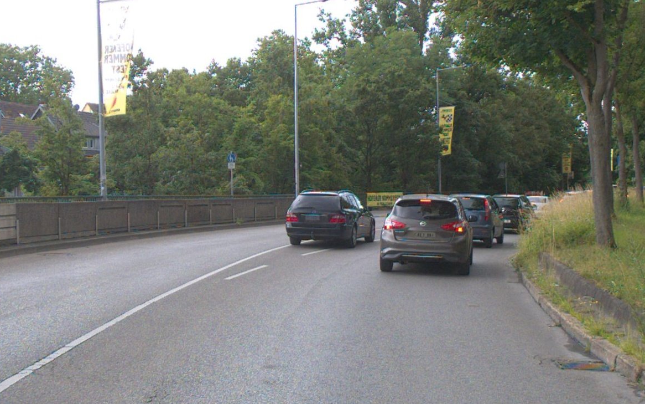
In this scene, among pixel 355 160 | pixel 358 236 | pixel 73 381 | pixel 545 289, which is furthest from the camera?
pixel 355 160

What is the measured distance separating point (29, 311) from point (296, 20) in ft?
115

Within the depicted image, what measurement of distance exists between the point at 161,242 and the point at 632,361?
17.7m

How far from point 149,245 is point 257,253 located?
358 centimetres

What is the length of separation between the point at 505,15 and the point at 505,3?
206cm

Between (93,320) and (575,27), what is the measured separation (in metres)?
11.1

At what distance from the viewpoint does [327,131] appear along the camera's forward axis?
5842 centimetres

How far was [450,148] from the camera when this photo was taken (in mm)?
70007

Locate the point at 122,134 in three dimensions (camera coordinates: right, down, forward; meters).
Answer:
(-10.29, -3.29, 45.59)

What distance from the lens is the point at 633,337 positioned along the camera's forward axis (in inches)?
351

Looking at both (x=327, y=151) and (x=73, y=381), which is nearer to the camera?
(x=73, y=381)

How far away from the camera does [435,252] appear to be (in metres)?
17.2

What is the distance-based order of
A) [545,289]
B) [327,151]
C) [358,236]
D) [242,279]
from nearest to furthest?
1. [545,289]
2. [242,279]
3. [358,236]
4. [327,151]

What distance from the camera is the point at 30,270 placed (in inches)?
637

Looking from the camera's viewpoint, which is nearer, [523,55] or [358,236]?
[523,55]

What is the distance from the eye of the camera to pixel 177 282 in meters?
14.7

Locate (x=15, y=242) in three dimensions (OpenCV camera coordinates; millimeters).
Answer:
(-6860, 867, 19696)

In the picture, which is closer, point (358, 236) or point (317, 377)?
point (317, 377)

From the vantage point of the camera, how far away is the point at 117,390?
6886mm

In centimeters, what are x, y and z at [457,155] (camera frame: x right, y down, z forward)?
(1136, -375, 7587)

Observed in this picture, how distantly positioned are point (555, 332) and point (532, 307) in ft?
6.72

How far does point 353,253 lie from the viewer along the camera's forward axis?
22614mm

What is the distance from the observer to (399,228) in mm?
17482
